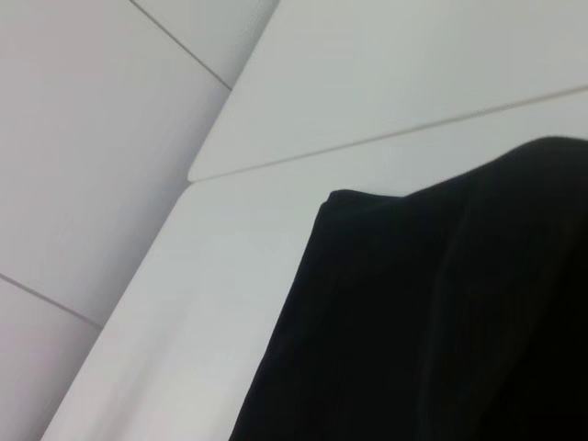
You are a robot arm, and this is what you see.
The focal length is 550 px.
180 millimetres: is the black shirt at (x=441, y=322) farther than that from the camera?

Yes

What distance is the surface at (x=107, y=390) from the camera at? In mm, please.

565 millimetres

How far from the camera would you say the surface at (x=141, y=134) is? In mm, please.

750 millimetres

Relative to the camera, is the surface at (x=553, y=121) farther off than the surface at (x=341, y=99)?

No

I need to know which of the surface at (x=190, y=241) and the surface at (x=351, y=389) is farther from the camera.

The surface at (x=190, y=241)

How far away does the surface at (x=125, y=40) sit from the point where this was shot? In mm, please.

735 millimetres

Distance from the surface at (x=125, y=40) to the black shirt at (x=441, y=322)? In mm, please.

606 millimetres

